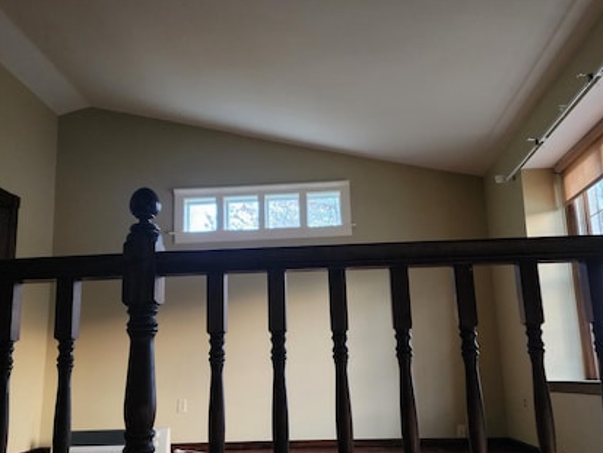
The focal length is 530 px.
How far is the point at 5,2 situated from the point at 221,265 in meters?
3.49

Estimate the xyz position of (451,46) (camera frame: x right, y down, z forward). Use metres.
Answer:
(0.86, -1.03, 3.11)

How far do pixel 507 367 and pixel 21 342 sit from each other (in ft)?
13.2

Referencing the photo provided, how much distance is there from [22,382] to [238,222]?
2.24 metres

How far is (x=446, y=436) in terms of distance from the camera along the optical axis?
14.3 ft

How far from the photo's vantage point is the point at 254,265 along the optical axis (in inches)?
39.9

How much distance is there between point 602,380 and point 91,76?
448cm

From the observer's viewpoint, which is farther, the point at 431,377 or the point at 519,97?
the point at 431,377

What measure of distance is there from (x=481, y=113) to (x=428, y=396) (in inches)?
91.8

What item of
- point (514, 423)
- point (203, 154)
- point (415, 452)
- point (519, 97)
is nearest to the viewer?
point (415, 452)

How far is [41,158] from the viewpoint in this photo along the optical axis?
4832 millimetres

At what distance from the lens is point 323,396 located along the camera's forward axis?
175 inches

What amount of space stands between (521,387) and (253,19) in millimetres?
3284

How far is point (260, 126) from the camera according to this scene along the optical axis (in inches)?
187

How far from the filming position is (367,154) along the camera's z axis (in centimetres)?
487

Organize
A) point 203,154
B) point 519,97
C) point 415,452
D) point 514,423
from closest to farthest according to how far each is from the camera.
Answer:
point 415,452 → point 519,97 → point 514,423 → point 203,154

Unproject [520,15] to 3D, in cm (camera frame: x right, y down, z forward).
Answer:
(112, -107, 277)

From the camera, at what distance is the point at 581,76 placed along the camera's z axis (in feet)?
9.19

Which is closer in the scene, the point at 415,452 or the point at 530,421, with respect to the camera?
the point at 415,452

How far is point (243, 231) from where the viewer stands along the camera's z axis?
487 centimetres

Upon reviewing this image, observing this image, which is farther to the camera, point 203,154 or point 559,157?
point 203,154

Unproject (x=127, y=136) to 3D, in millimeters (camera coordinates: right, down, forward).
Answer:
(-1678, -860, 5145)

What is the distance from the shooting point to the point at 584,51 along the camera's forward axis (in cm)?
287
